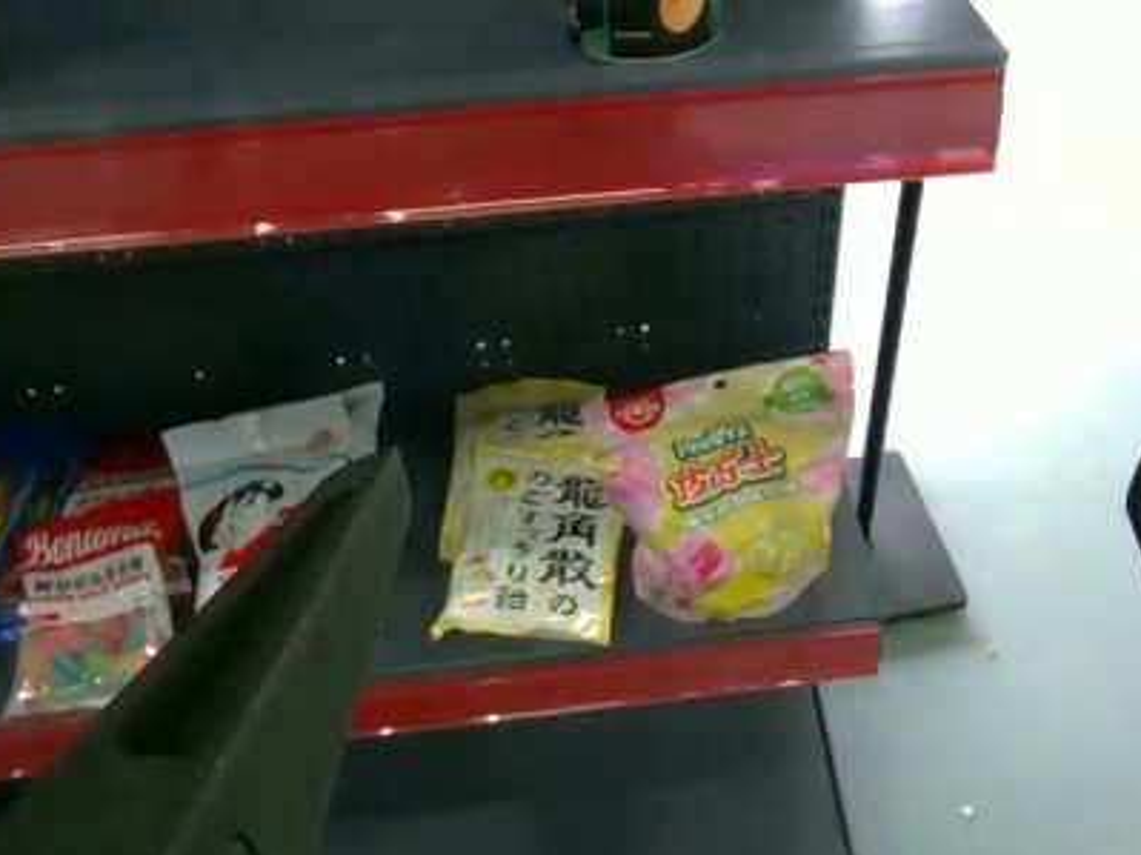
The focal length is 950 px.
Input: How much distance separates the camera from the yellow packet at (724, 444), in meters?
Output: About 0.61m
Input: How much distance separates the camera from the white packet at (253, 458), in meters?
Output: About 0.75m
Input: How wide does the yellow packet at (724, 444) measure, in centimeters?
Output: About 15cm
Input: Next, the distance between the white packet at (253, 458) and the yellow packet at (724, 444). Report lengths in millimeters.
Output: About 397mm
